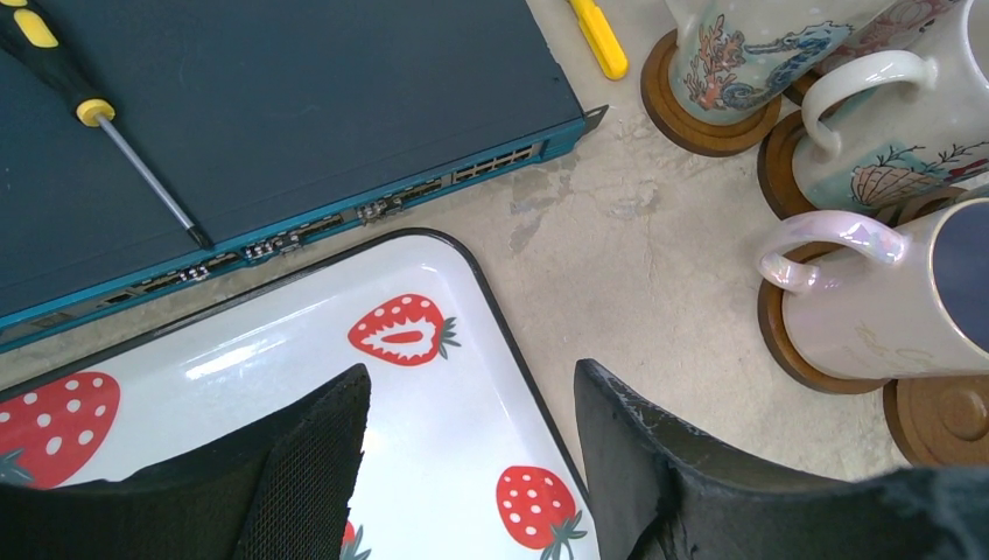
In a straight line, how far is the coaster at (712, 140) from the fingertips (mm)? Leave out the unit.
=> 304
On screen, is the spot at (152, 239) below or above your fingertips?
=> Above
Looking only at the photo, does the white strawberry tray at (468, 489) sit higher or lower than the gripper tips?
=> Lower
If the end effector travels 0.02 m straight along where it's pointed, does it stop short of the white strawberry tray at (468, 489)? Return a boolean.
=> True
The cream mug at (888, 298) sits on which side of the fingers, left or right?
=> right
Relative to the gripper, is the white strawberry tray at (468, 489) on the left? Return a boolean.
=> True
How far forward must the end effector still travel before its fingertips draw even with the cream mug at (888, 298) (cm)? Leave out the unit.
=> 8.3
